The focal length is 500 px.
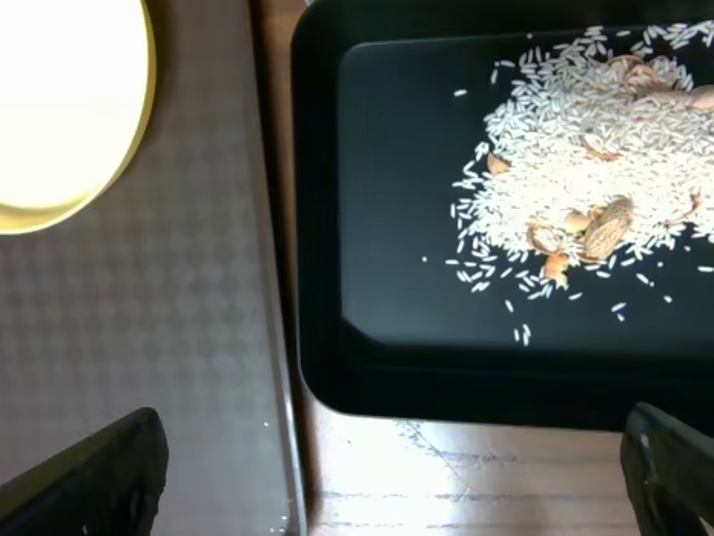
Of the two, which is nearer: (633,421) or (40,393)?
(633,421)

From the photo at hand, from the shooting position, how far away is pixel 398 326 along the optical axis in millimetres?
259

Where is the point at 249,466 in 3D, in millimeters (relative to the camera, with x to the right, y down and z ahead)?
(-61, 114, 290)

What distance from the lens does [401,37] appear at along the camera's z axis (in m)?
0.238

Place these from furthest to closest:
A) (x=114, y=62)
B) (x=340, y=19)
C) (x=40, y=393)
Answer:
(x=40, y=393) > (x=114, y=62) > (x=340, y=19)

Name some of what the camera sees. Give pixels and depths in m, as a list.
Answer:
- black tray (404, 224): 0.251 m
- food scraps (665, 148): 0.217 m

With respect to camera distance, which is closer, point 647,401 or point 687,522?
point 687,522

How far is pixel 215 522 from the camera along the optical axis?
0.986ft

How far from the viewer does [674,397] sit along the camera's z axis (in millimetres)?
229

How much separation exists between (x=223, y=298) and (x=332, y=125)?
0.111 m

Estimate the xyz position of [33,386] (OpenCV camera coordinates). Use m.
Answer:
(-0.199, 0.073, 0.316)

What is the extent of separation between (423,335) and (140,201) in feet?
0.565

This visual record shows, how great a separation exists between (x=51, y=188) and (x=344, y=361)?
0.194m

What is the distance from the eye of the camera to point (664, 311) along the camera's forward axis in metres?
0.228

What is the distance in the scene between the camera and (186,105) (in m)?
0.269

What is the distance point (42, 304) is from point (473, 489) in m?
0.272

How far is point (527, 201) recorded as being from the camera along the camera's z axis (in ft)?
0.771

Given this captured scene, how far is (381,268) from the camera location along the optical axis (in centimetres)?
25.7
